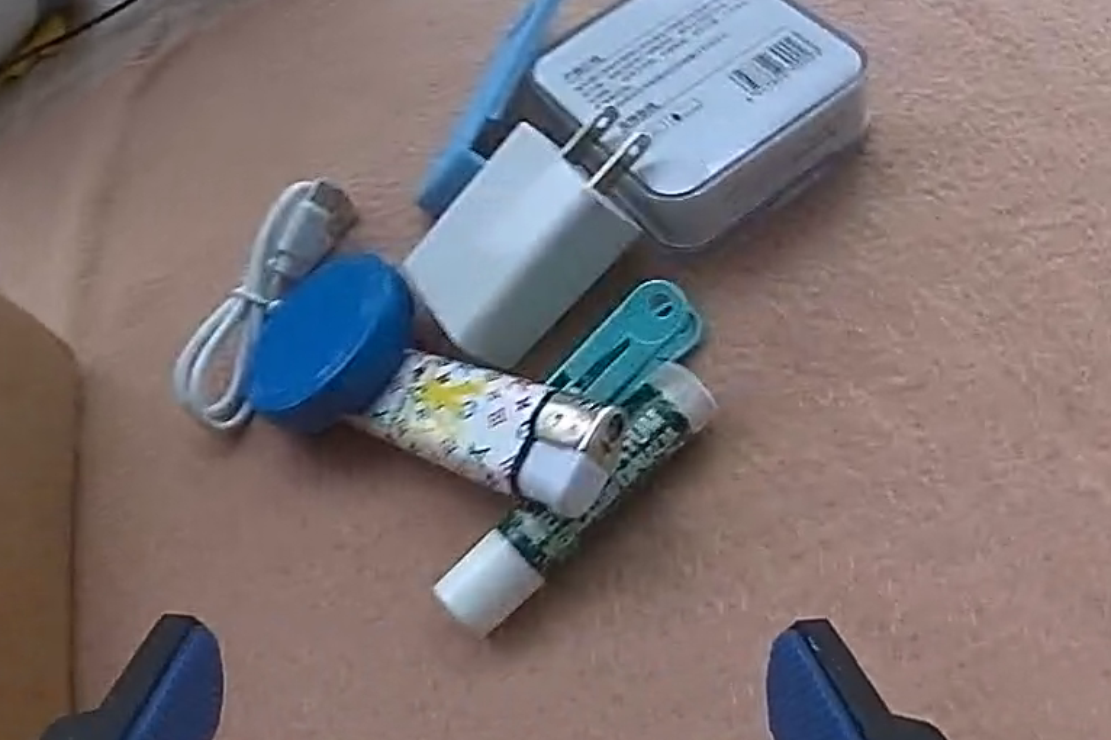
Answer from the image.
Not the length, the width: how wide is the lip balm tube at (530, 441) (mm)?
Around 23mm across.
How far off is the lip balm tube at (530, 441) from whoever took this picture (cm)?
It's about 17.7cm away.
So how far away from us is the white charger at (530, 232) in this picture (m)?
It's 0.199m away.
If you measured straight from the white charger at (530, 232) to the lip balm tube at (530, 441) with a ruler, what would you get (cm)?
Around 5.1cm, point to point.
